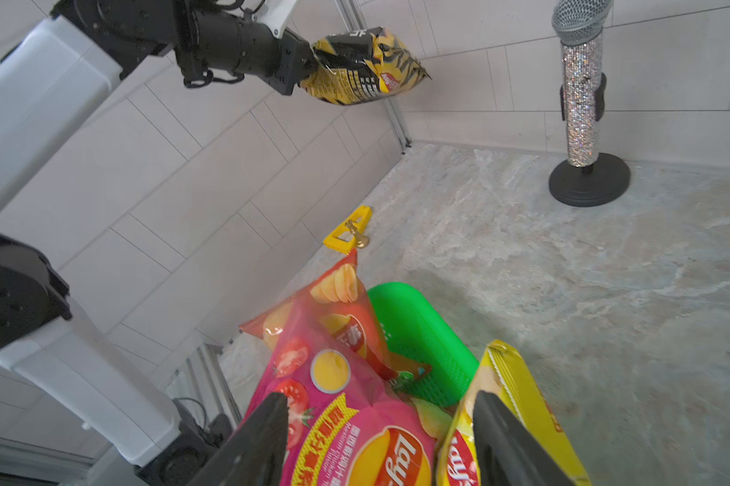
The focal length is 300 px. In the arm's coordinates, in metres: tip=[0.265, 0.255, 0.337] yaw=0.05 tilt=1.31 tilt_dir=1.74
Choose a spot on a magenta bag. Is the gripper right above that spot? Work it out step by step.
Magenta bag: at (334, 413)
Spot straight below the gripper: below the image
Error right in the image ~ -0.126 m
Error up in the image ~ 0.065 m
Image right, in the arm's axes = (cos(yaw), sin(yaw)) = (cos(0.05), sin(0.05)) = (0.999, 0.050)
Image up, in the arm's axes = (-sin(yaw), cos(yaw)) = (-0.050, 0.999)
Move = error right * image right + error up * image up = -0.126 * (0.999, 0.050) + 0.065 * (-0.050, 0.999) = (-0.129, 0.059) m
Target = tip + move = (0.265, 0.255) + (-0.129, 0.059) = (0.136, 0.314) m
Distance to move = sqrt((-0.129)**2 + 0.059**2) = 0.142 m
Lined up (within 0.02 m)? 0.142 >= 0.02, so no
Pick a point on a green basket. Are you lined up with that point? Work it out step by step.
Green basket: at (409, 320)
Spot straight below the gripper: below the image
Error right in the image ~ -0.078 m
Error up in the image ~ 0.204 m
Image right, in the arm's axes = (cos(yaw), sin(yaw)) = (cos(0.05), sin(0.05)) = (0.999, 0.050)
Image up, in the arm's axes = (-sin(yaw), cos(yaw)) = (-0.050, 0.999)
Move = error right * image right + error up * image up = -0.078 * (0.999, 0.050) + 0.204 * (-0.050, 0.999) = (-0.088, 0.200) m
Target = tip + move = (0.265, 0.255) + (-0.088, 0.200) = (0.177, 0.455) m
Distance to move = sqrt((-0.088)**2 + 0.200**2) = 0.219 m
Lined up (within 0.02 m)? 0.219 >= 0.02, so no
